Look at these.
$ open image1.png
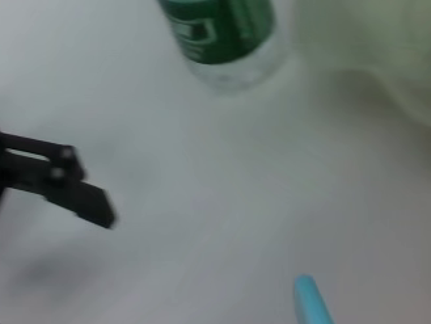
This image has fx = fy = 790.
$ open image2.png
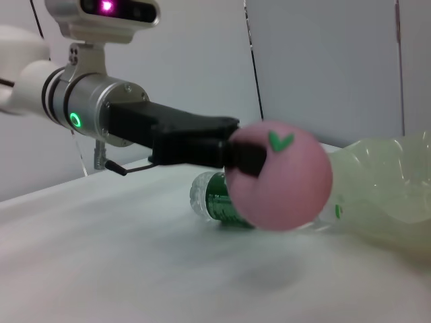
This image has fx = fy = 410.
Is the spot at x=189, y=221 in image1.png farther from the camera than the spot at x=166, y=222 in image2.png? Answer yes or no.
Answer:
No
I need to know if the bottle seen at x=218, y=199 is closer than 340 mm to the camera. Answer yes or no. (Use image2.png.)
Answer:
No
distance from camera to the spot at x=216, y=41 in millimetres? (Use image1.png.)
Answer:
Around 424 mm
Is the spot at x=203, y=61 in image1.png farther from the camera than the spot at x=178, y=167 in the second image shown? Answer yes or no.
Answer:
No
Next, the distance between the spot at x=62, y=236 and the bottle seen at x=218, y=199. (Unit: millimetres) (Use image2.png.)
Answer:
Around 233 mm
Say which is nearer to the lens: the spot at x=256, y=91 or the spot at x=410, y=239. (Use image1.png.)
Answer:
The spot at x=410, y=239
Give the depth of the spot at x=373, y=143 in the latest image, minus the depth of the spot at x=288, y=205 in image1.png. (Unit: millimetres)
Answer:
96 mm
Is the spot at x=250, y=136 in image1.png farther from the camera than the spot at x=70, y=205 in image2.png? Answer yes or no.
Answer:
No
